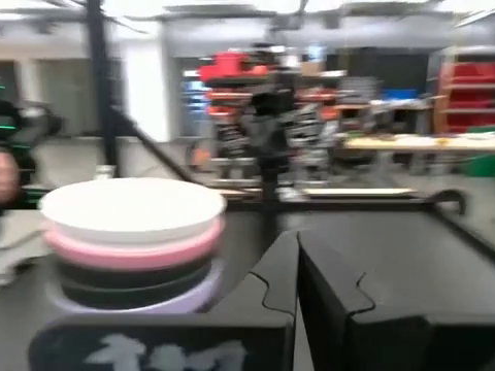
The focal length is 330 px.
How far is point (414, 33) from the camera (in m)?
4.504
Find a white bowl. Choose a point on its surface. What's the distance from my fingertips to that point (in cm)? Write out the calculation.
Where the fingertips would meet: at (294, 243), depth: about 10.9 cm
White bowl: at (127, 210), depth: about 28.1 cm
Ahead = object depth - fingertip depth = 28.1 - 10.9 = 17.2 cm
Right of the fingertips: about -12.4 cm
Down from the fingertips: about 0.2 cm
Distance = sqrt(ahead^2 + right^2 + down^2) = sqrt(17.2^2 + (-12.4)^2 + 0.2^2) = 21.2 cm
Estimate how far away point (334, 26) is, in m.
4.631
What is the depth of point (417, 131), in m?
3.774
